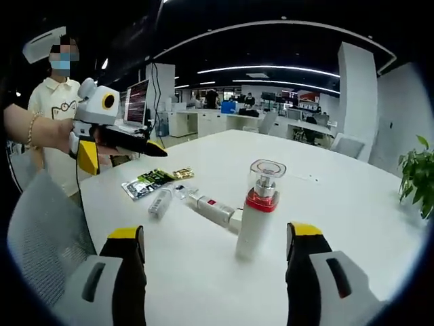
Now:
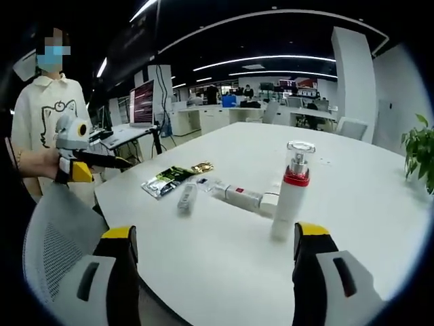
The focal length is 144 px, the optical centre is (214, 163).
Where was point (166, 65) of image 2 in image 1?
[170, 65]
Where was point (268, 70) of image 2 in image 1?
[271, 80]
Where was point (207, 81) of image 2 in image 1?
[210, 85]
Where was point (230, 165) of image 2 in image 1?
[212, 174]
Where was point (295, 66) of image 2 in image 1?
[299, 78]
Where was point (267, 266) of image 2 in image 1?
[224, 285]
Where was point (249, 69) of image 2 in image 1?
[252, 77]
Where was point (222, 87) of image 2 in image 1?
[225, 93]
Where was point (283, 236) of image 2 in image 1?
[247, 256]
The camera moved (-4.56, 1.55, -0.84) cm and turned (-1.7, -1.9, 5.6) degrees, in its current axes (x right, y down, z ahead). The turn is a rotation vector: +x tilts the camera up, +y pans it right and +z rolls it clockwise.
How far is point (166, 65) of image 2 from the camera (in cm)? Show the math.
Same point in image 1: (170, 65)
Lens distortion: too large to triangulate
Depth by eye ≈ 420.3 cm
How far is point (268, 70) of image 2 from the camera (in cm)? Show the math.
Same point in image 1: (271, 80)
Lens distortion: too large to triangulate
Depth by eye ≈ 483.5 cm
